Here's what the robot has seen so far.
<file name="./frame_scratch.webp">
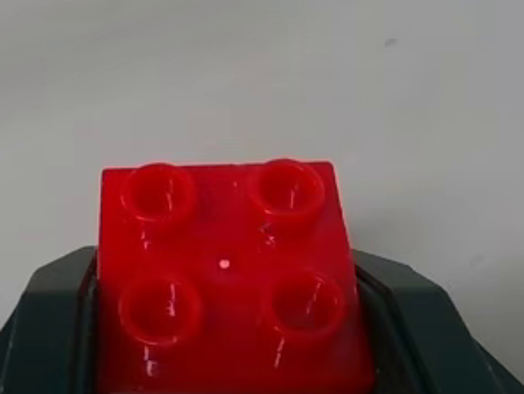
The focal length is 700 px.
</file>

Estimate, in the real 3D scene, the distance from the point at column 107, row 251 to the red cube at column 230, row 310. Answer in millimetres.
16
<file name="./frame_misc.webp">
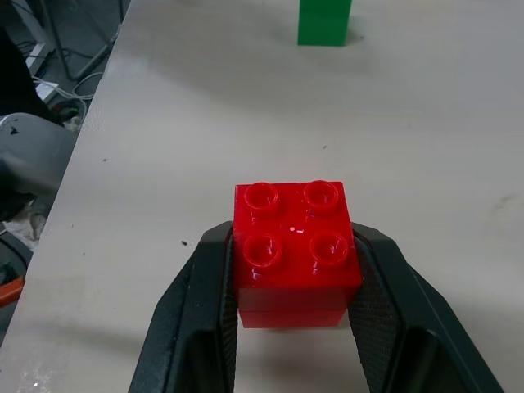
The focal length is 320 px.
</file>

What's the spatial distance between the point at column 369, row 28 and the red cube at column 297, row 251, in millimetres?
198
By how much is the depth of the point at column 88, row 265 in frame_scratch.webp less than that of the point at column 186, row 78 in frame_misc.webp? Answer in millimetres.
114
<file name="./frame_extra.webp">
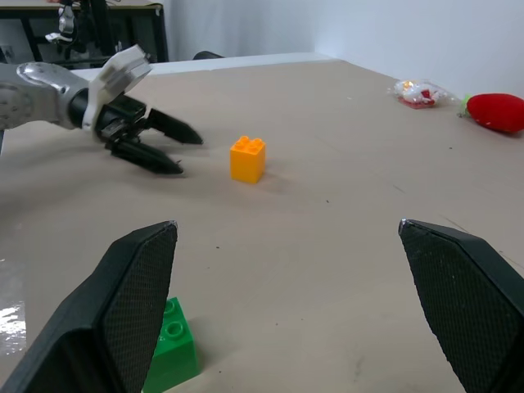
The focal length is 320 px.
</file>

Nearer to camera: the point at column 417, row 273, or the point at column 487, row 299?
point at column 487, row 299
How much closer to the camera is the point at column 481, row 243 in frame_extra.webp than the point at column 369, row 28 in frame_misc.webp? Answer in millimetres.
141
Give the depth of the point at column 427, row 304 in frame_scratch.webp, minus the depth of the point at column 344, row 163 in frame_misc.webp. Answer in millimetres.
-78
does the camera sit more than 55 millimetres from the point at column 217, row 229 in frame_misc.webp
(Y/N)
Y
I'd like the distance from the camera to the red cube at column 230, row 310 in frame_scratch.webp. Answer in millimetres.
78
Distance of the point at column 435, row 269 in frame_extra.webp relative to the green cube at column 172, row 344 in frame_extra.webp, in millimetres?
133
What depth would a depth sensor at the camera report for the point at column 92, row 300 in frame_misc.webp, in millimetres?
126
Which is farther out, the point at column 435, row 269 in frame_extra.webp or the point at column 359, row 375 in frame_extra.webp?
point at column 359, row 375 in frame_extra.webp
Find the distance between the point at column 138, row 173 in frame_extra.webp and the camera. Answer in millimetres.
354
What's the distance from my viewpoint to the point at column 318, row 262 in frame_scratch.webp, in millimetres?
82
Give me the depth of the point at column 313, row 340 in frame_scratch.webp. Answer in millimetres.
74
